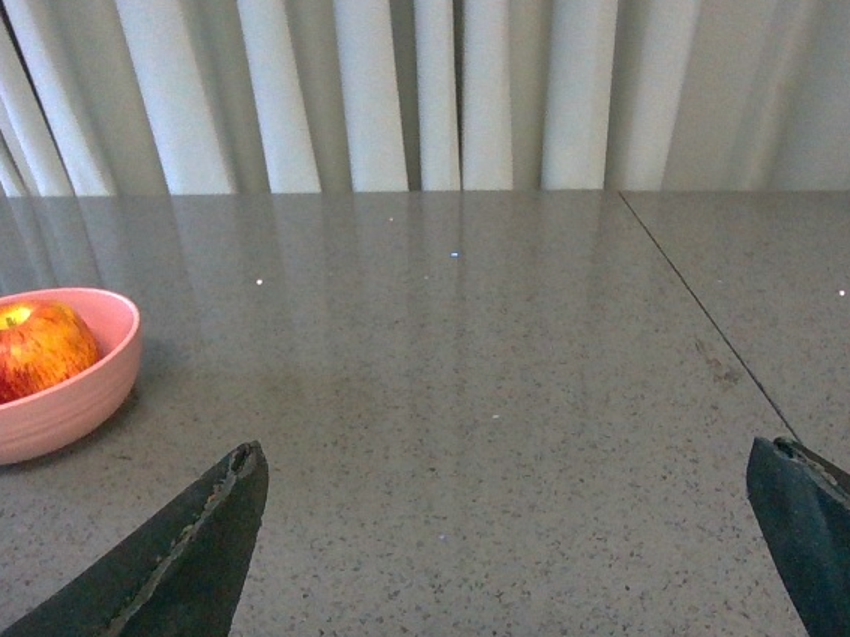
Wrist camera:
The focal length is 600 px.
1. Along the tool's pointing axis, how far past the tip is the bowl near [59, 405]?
Looks like 6.5 inches.
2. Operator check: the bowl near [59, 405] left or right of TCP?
Left, as far as I can tell.
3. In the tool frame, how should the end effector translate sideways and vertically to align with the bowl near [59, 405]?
Move 8.1 inches left and 4.8 inches down.
